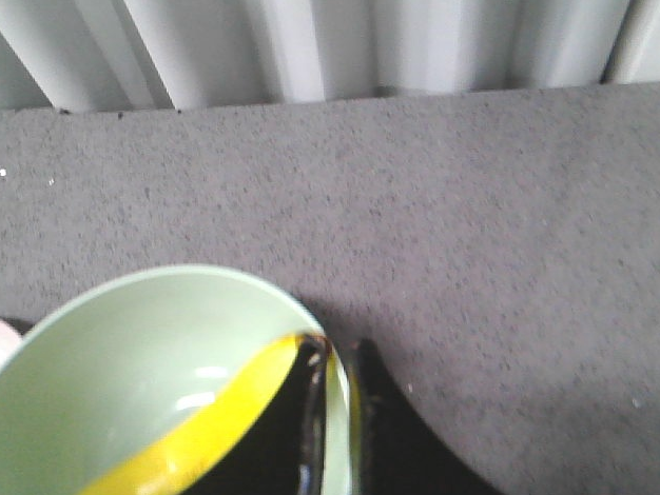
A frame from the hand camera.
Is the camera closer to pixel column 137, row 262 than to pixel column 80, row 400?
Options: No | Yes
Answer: No
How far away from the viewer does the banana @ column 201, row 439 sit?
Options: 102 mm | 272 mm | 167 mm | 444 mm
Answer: 272 mm
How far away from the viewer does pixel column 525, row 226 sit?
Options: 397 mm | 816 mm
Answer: 397 mm
